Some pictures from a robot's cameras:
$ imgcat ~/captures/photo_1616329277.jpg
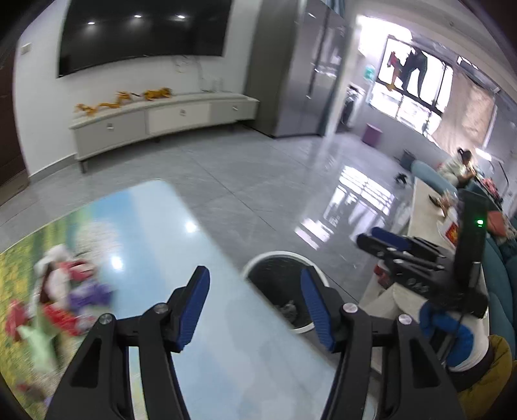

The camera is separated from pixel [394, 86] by 2.3m.
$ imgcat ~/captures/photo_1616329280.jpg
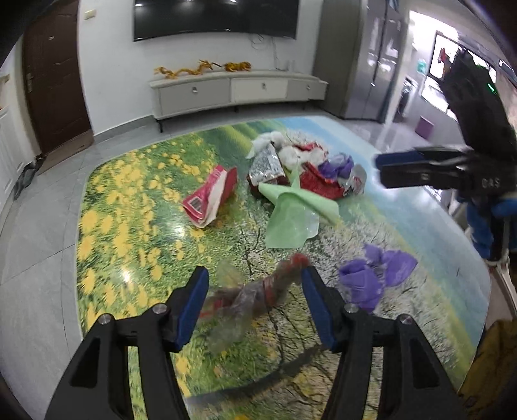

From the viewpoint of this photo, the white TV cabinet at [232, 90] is 1.4m away.
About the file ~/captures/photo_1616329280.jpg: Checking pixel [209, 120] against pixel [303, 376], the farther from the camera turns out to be pixel [209, 120].
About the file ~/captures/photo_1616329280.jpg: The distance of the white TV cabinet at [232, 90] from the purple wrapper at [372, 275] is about 1.7m.
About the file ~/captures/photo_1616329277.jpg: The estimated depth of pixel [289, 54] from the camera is 1.4m.
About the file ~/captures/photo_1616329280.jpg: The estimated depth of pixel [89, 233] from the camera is 0.2m.
